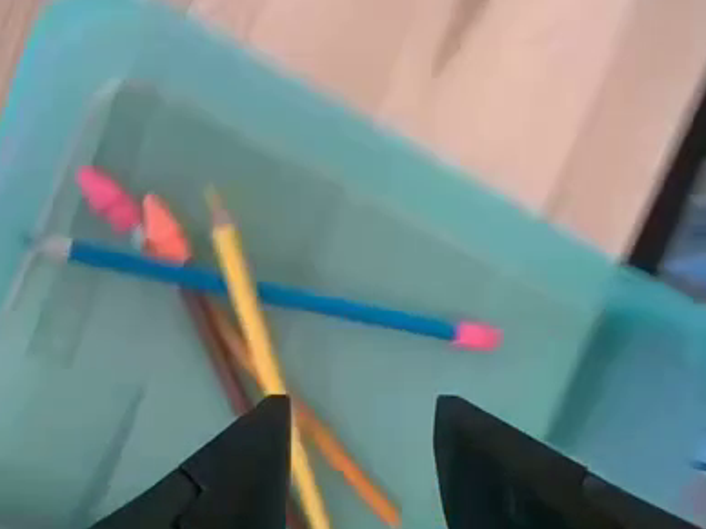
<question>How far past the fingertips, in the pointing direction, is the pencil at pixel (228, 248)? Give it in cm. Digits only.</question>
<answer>10.8</answer>
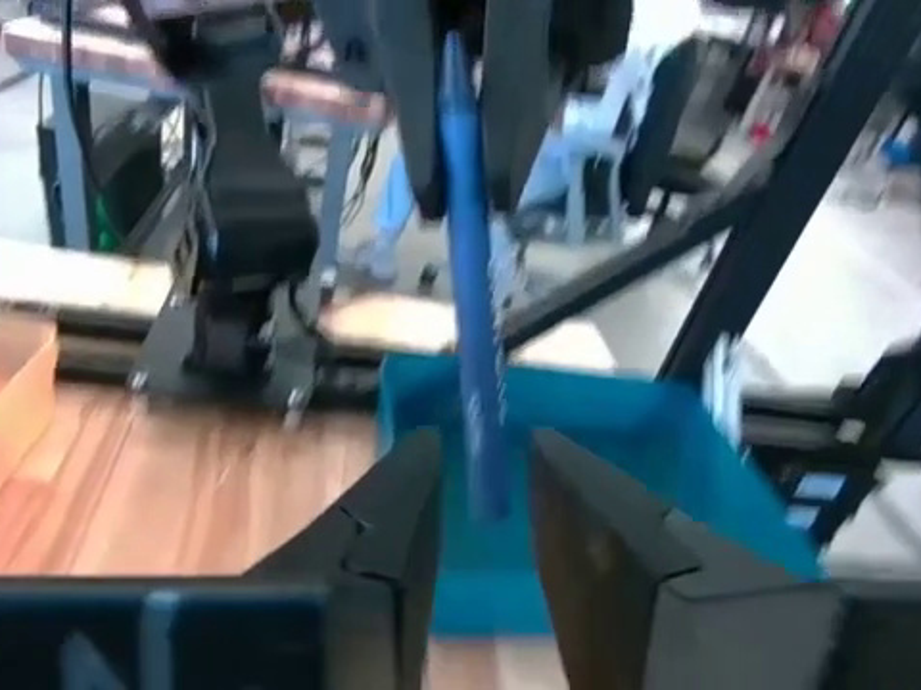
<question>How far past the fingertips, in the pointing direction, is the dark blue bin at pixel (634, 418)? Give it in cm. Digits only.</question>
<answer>35.6</answer>
